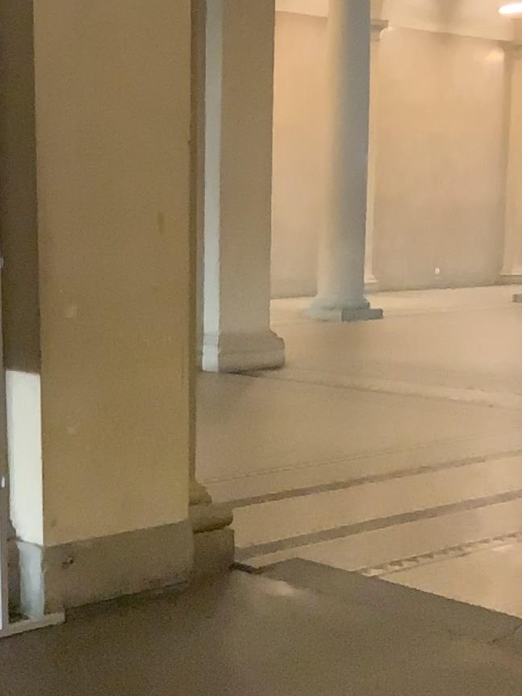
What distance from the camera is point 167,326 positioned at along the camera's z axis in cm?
395

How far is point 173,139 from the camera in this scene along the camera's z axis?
12.8 feet

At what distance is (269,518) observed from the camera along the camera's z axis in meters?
4.82

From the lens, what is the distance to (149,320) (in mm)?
3908

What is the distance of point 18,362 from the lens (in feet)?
12.2

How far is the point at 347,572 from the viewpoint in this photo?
13.7 feet

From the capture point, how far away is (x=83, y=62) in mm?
3661

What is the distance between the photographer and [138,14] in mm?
3750
